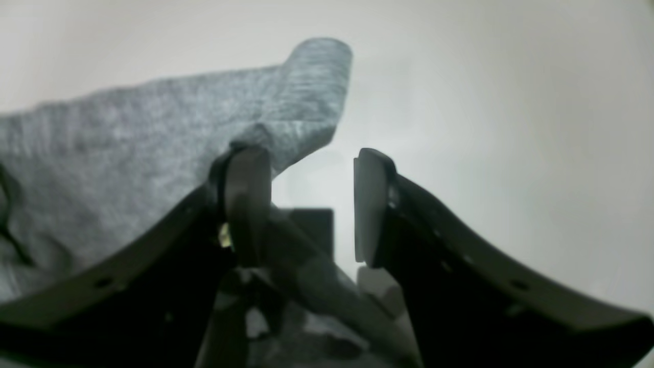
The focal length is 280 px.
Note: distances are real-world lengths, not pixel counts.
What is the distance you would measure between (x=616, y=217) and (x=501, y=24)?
9.8 cm

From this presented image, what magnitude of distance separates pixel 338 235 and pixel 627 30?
0.16 meters

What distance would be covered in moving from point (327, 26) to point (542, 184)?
0.12m

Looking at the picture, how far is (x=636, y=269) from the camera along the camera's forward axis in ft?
0.38

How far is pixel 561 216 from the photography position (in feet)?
0.39

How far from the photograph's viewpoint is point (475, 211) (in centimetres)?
11.9

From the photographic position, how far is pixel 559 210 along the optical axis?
118mm

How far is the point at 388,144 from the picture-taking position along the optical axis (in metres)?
0.12

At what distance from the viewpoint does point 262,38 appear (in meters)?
0.13

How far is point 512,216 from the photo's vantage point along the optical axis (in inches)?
4.66

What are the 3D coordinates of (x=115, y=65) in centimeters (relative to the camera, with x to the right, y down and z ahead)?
(-9.8, -5.5, 12.8)

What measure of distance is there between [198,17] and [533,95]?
15.4 centimetres

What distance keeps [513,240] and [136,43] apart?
18.9 centimetres

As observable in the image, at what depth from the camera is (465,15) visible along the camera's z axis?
4.91 inches

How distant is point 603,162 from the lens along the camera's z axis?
0.393 feet

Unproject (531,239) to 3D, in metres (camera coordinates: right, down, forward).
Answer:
(0.086, 0.023, 0.118)

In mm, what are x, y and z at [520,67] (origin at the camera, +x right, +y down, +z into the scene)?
(85, -51, 123)
